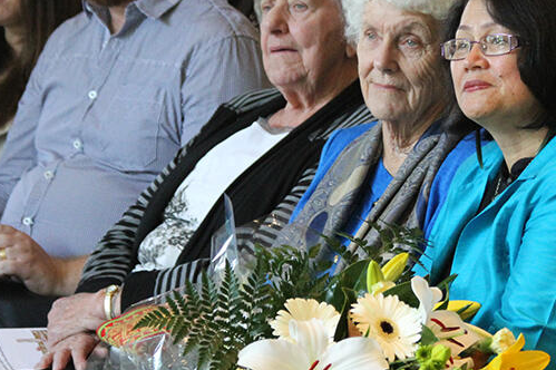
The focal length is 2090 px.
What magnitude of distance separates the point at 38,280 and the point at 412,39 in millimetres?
1461

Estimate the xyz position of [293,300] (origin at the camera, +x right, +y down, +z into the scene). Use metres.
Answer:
(0.02, 0.14, 2.46)

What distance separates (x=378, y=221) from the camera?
12.4 ft

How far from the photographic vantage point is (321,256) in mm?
3253

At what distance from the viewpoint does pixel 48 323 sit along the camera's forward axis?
470 centimetres

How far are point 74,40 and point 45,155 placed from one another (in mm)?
450

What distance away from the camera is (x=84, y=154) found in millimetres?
5779

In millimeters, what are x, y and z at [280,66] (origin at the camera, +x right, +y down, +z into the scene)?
(5, -275, 4842)

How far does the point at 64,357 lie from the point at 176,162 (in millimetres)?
1157

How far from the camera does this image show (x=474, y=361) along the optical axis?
2.51 m

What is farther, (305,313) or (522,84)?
(522,84)

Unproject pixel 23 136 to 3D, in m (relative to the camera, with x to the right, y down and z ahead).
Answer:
(-0.77, -0.15, 6.36)

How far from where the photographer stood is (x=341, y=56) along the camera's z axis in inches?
193

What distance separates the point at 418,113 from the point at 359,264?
133 centimetres

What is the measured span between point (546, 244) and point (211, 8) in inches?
119

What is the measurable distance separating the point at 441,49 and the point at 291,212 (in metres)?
0.92

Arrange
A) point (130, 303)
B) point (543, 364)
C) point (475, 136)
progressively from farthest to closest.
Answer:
point (130, 303) → point (475, 136) → point (543, 364)

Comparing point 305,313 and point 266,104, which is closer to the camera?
point 305,313

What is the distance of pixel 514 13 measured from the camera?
320 centimetres

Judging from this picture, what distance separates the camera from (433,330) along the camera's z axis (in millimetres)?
2456

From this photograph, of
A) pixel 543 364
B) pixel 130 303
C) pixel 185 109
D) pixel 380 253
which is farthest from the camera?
pixel 185 109

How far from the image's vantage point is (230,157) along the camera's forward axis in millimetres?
4929

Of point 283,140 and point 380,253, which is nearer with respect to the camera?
point 380,253
